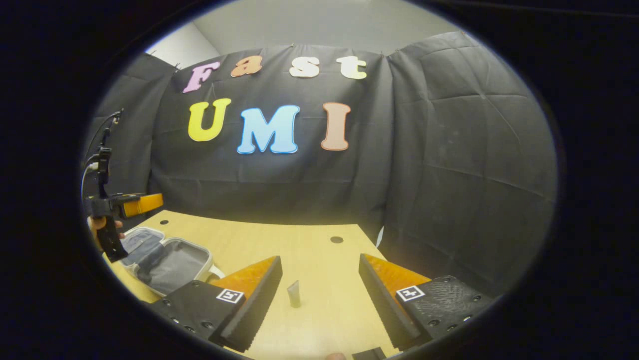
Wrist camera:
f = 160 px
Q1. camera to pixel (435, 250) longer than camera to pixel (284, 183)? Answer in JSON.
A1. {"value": false}

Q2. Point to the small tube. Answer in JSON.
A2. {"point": [294, 293]}

